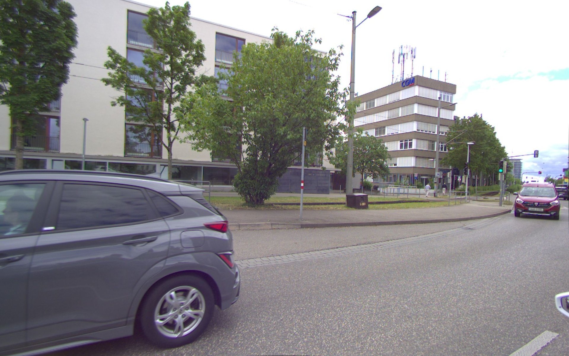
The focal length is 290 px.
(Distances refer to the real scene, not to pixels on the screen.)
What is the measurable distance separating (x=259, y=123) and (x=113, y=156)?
1503 centimetres

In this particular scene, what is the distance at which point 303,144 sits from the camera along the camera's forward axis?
37.6 feet

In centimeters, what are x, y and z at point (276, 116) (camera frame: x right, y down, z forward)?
(-33, -195, 925)

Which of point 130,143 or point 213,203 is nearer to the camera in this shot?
point 213,203

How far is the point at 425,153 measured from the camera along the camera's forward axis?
192 feet

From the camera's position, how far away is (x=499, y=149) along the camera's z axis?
77.4 m

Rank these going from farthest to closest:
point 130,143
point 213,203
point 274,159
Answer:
point 130,143 > point 274,159 > point 213,203

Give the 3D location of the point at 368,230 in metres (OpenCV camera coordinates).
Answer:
(2.49, 1.47, 8.91)

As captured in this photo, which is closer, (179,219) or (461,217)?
(179,219)

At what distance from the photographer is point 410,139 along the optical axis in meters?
57.3

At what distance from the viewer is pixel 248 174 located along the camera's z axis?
12674 mm

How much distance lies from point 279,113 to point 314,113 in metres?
1.23

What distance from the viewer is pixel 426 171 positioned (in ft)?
194

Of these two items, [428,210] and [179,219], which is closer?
[179,219]

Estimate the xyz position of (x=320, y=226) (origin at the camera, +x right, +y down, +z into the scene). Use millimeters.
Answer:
(1070, 1396, 9221)

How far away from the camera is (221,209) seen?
3.08 metres

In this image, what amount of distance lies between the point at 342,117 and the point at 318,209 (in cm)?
385

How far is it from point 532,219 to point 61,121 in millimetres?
27819

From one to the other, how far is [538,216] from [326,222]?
11692mm

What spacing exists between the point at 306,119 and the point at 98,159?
53.6 ft

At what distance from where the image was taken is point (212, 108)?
967 centimetres

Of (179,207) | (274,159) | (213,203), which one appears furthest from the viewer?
(274,159)

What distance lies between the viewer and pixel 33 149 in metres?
19.6
